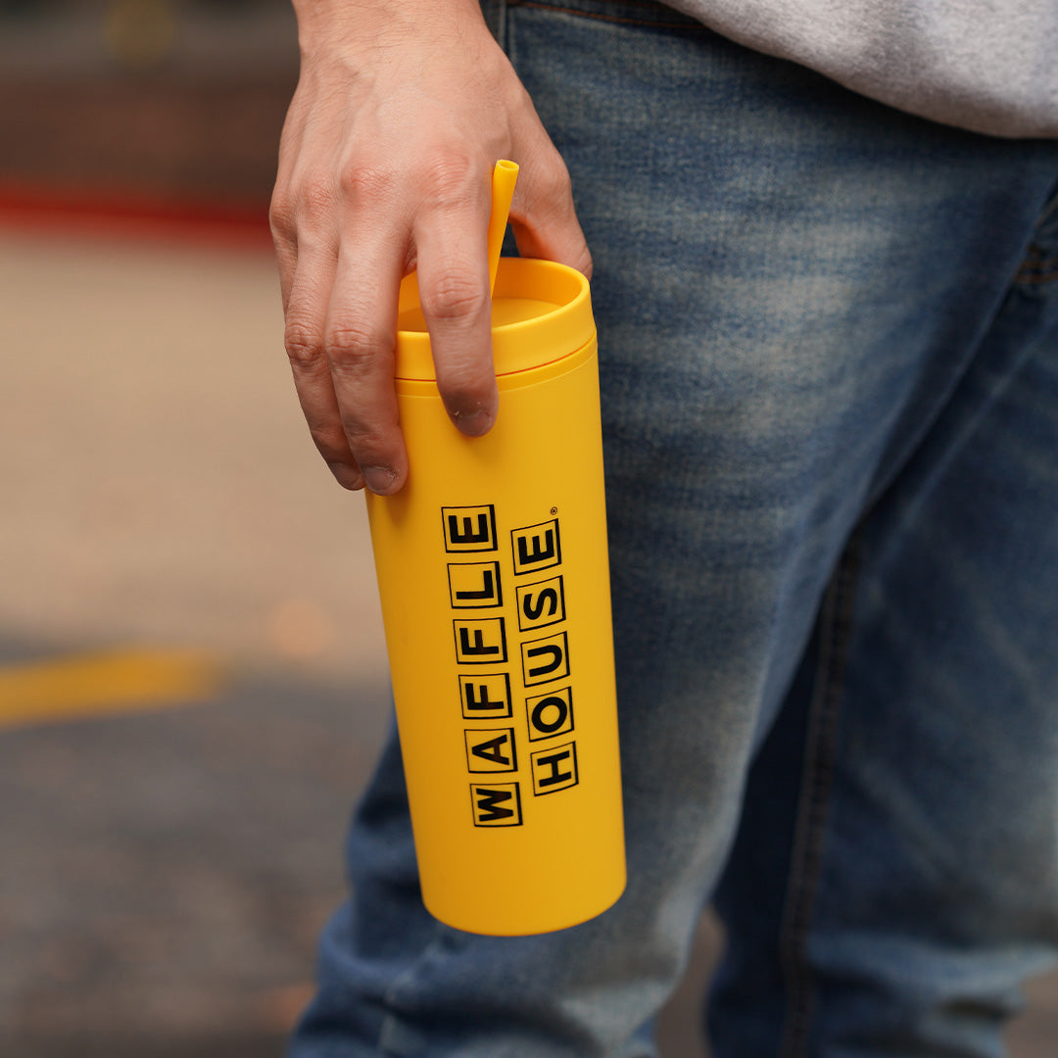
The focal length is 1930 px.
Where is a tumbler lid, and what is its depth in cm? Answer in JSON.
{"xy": [517, 318], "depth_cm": 63.4}
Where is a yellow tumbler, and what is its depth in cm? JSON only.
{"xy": [504, 619], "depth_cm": 63.0}
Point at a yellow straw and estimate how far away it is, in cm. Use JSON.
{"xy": [500, 212], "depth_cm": 60.7}
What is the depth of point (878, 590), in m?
0.832
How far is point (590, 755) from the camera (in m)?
0.670
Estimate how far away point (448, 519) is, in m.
0.619
